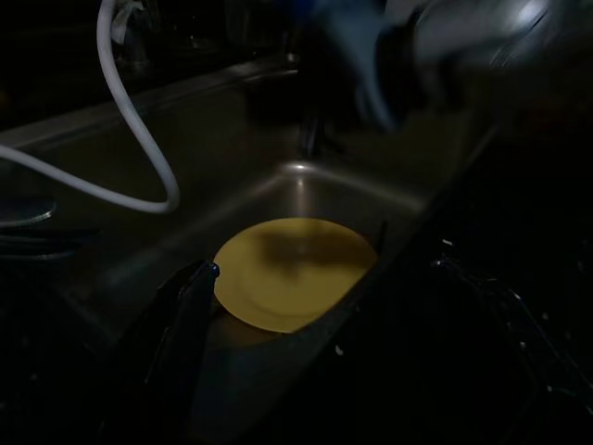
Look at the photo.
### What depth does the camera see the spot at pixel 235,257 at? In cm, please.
About 47.8 cm.

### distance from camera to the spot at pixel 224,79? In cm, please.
52.3 cm or so.

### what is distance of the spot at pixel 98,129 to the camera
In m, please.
About 0.385 m.

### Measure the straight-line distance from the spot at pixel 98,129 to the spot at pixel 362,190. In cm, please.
Roughly 40.1 cm in a straight line.

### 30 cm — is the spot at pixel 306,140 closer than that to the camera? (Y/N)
N

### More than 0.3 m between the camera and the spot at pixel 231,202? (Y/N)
Y

